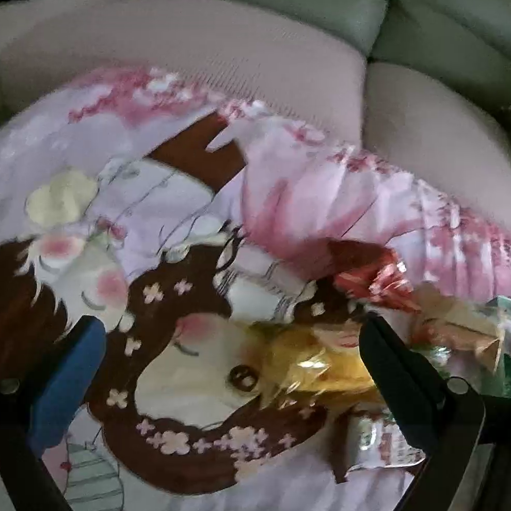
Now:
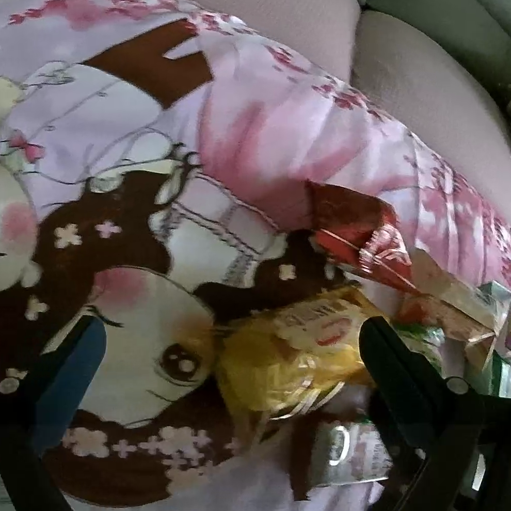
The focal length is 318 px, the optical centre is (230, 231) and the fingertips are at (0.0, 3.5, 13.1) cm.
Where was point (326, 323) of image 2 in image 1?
[344, 335]
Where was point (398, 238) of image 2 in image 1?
[400, 272]
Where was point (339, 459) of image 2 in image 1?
[369, 444]
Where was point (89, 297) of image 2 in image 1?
[173, 336]
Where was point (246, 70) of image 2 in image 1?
[271, 152]
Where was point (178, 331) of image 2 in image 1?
[240, 356]
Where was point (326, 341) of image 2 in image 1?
[341, 346]
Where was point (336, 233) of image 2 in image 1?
[352, 274]
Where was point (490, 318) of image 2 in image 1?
[492, 327]
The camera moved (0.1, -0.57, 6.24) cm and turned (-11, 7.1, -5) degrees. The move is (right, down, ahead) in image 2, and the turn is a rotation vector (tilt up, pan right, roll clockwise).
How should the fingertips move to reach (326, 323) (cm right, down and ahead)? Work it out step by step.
Match in image 1: (344, 335)
Lens distortion: too large to triangulate
Estimated depth ≈ 13.0 cm
Right of the camera ≈ 4.2 cm
Down from the camera ≈ 4.0 cm
From the fingertips = (right, down, depth) − fingertips = (4.2, 4.0, 13.0) − (0.0, 3.5, 13.1) = (4.2, 0.5, -0.1) cm
Between the fingers? maybe
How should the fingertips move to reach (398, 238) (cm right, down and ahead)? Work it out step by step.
Match in image 1: (400, 272)
Lens distortion: too large to triangulate
Estimated depth ≈ 16.2 cm
Right of the camera ≈ 9.5 cm
Down from the camera ≈ 0.4 cm
From the fingertips = (right, down, depth) − fingertips = (9.5, 0.4, 16.2) − (0.0, 3.5, 13.1) = (9.5, -3.1, 3.1) cm
Between the fingers? no
